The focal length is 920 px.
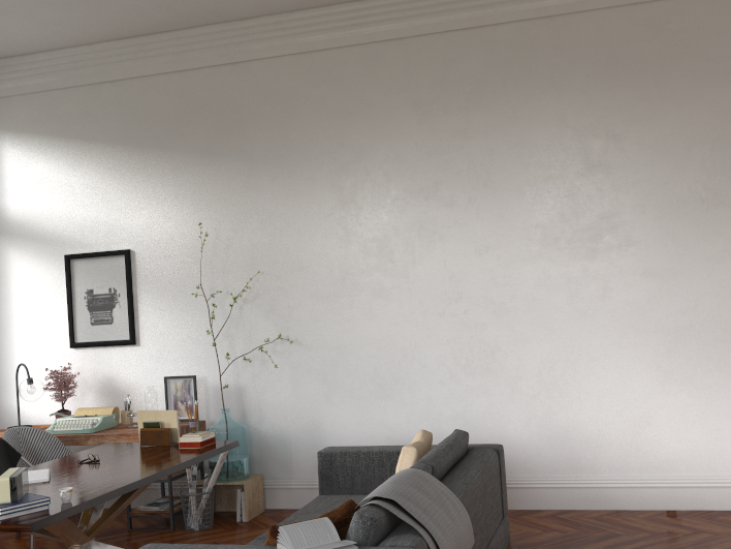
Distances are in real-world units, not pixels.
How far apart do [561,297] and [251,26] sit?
3309 mm

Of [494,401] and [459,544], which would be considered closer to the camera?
[459,544]

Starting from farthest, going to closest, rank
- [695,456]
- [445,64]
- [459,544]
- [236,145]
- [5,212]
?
[5,212] → [236,145] → [445,64] → [695,456] → [459,544]

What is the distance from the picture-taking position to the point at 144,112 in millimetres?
7783

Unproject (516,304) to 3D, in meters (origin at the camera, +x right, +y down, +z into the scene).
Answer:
(1.14, 0.23, 6.89)

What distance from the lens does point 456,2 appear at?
7.01 metres

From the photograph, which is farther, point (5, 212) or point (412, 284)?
point (5, 212)

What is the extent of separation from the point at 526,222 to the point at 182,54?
3.19m

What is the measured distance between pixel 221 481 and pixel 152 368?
1249 millimetres

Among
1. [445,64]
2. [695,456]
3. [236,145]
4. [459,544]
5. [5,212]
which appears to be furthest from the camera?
[5,212]

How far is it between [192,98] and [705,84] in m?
4.03

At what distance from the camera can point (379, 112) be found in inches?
283

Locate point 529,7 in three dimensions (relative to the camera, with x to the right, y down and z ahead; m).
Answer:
(1.22, -1.99, 6.85)

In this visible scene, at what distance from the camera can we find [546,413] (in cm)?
682

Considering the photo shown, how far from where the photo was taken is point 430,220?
7.08 meters

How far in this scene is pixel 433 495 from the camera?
4.28 metres

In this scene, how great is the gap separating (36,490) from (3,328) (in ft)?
12.2

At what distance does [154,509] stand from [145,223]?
2.37 metres

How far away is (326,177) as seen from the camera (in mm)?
7320

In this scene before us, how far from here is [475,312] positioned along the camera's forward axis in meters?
6.97

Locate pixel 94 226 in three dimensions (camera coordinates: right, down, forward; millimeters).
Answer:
(-2345, -411, 7916)

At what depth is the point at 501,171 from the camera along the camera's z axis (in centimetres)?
693
